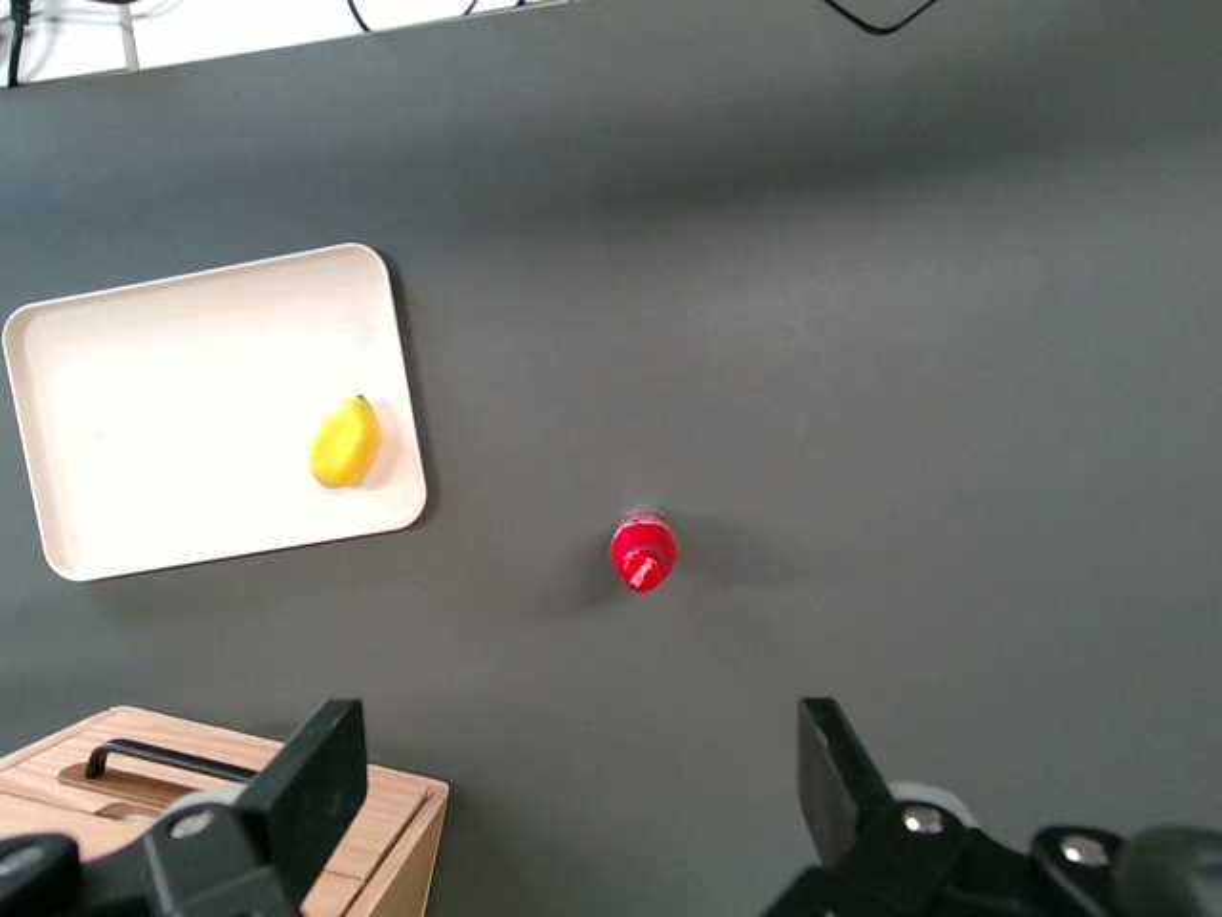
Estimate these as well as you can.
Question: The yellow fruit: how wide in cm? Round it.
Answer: ~5 centimetres.

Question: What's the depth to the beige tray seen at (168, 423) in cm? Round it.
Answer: ~68 centimetres.

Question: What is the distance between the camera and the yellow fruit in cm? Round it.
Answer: ~64 centimetres.

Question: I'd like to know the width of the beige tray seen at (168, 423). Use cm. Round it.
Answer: ~26 centimetres.

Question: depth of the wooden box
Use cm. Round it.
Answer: ~55 centimetres.

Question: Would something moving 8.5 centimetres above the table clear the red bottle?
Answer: No.

